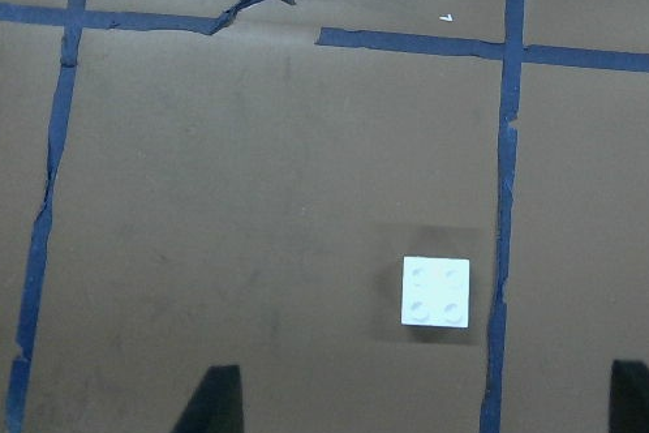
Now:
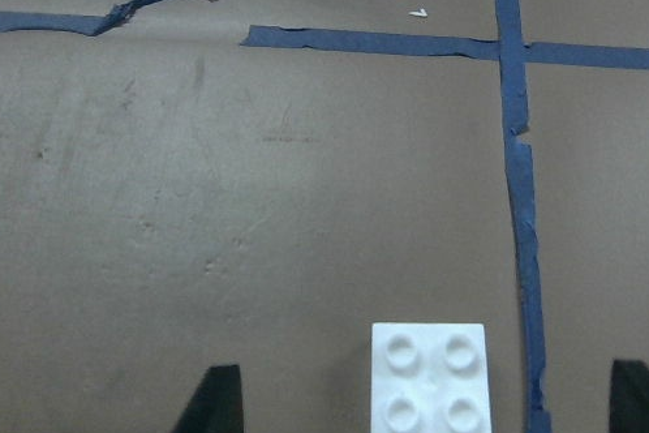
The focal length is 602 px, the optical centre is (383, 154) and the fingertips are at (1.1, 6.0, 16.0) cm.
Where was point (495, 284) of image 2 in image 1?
[481, 228]
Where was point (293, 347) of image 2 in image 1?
[355, 262]
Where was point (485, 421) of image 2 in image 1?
[464, 315]
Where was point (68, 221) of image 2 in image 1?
[212, 177]
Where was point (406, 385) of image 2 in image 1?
[422, 294]
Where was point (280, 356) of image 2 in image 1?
[348, 267]
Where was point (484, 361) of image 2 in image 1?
[467, 283]
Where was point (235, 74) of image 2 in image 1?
[312, 68]
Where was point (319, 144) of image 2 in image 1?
[370, 125]
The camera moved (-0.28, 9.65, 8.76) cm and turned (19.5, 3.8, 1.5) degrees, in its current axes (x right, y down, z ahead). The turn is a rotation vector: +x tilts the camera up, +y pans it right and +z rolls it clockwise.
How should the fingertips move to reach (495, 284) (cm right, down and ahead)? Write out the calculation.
Match in image 1: (481, 228)
Lens distortion: small
Corrected for the turn = (481, 228) rotated by (-19.5, -3.8, -1.5) degrees = (453, 450)
Parallax in y = 450 - 284 = 166 px
Pixels from centre = 450 - 154 = 296 px
Depth = (focal length * move down - pixels from centre * move ahead) / parallax = (602 * 9.65 - 296 * 8.76) / 166 = (5809.3 - 2592.96) / 166 = 3216.34 / 166 = 19.4 cm
Right of the camera = (x - centre x) * depth / focal length = (495 - 383) * 19.4 / 602 = 3.6 cm
Down from the camera = (y - centre y) * depth / focal length = (284 - 154) * 19.4 / 602 = 4.2 cm
Offset = (right, down, depth) - fingertips = (3.6, 4.2, 19.4) - (1.1, 6.0, 16.0) = (2.5, -1.8, 3.4) cm
Is that point where the fingertips would close? no
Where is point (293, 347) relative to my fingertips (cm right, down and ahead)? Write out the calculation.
Match in image 1: (355, 262)
Lens distortion: small
Corrected for the turn = (355, 262) rotated by (-19.5, -3.8, -1.5) degrees = (314, 500)
Parallax in y = 500 - 347 = 153 px
Pixels from centre = 500 - 154 = 346 px
Depth = (focal length * move down - pixels from centre * move ahead) / parallax = (602 * 9.65 - 346 * 8.76) / 153 = (5809.3 - 3030.96) / 153 = 2778.34 / 153 = 18.2 cm
Right of the camera = (x - centre x) * depth / focal length = (293 - 383) * 18.2 / 602 = -2.7 cm
Down from the camera = (y - centre y) * depth / focal length = (347 - 154) * 18.2 / 602 = 5.8 cm
Offset = (right, down, depth) - fingertips = (-2.7, 5.8, 18.2) - (1.1, 6.0, 16.0) = (-3.8, -0.2, 2.2) cm
Is that point where the fingertips would close? no
